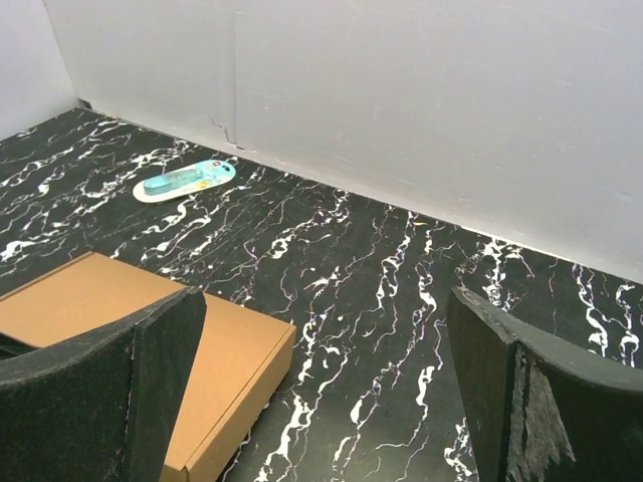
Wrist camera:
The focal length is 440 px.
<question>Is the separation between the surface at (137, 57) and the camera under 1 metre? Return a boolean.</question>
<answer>True</answer>
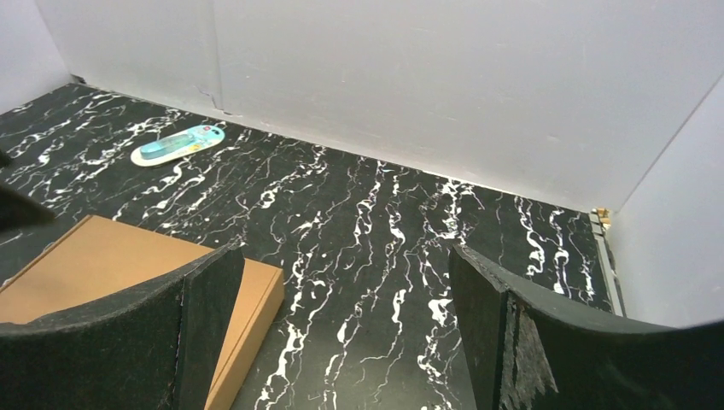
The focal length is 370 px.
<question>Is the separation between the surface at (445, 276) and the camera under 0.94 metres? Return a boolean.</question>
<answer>True</answer>
